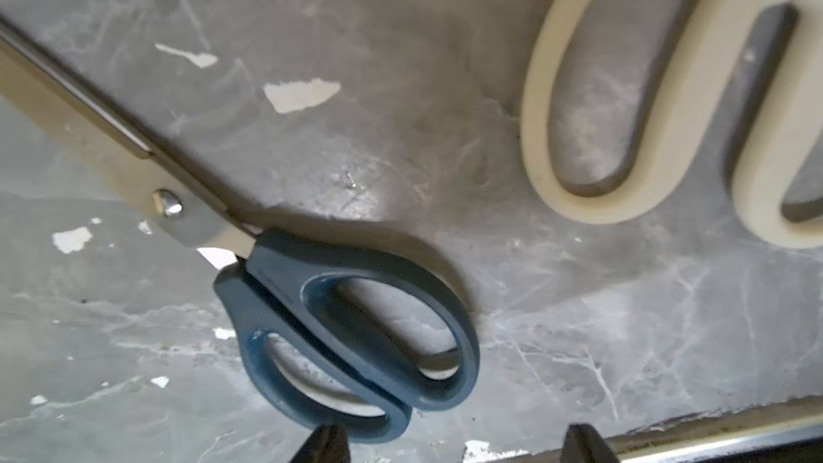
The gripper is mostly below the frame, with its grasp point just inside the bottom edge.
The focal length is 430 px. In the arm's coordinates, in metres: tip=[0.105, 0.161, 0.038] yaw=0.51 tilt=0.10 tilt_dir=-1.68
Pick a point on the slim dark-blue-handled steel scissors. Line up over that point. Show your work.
Slim dark-blue-handled steel scissors: at (283, 274)
Where the gripper would land: (451, 337)
Offset right in the picture ≈ -0.044 m
Offset up in the picture ≈ 0.019 m
Picture right, in the arm's axes = (cos(yaw), sin(yaw)) = (cos(0.51), sin(0.51)) = (0.873, 0.488)
Picture up, in the arm's axes = (-sin(yaw), cos(yaw)) = (-0.488, 0.873)
Move = offset right × picture right + offset up × picture up = -0.044 × (0.873, 0.488) + 0.019 × (-0.488, 0.873) = (-0.048, -0.005) m
Target = tip + move = (0.105, 0.161) + (-0.048, -0.005) = (0.057, 0.156) m
Distance to move = √((-0.048)² + (-0.005)²) = 0.048 m
Lined up to begin with (within 0.02 m)? 0.048 ≥ 0.02, so no
